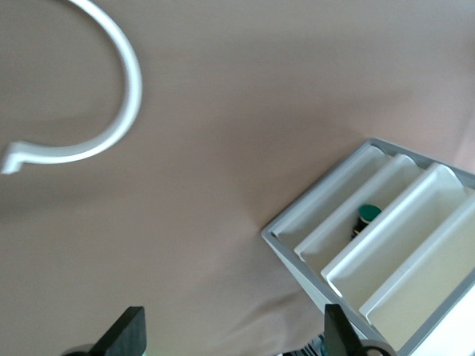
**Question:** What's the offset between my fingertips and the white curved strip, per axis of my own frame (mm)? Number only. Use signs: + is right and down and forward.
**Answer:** (-219, -92, +145)

